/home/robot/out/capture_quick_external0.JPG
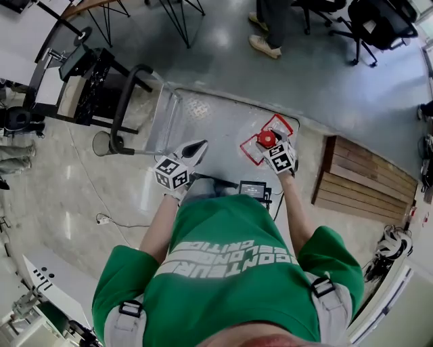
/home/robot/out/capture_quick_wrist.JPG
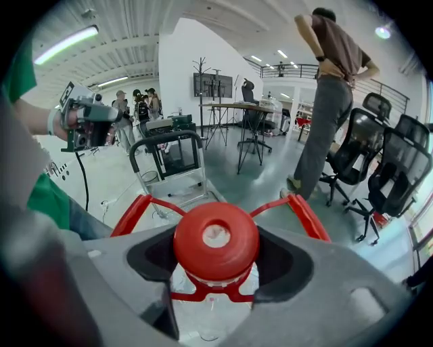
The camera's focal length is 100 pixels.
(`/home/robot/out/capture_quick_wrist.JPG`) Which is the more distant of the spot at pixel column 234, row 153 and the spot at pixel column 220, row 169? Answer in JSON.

{"result": "spot at pixel column 234, row 153"}

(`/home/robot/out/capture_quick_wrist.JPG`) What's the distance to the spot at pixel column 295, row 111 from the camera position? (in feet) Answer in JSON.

{"result_ft": 12}

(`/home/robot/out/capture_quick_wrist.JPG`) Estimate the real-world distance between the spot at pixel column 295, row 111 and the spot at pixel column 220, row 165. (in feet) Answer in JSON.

{"result_ft": 18}

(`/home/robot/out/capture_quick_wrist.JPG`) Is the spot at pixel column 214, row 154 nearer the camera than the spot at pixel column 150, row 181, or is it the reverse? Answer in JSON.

{"result": "spot at pixel column 150, row 181"}

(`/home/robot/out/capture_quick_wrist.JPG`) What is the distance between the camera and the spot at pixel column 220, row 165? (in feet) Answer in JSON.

{"result_ft": 4}

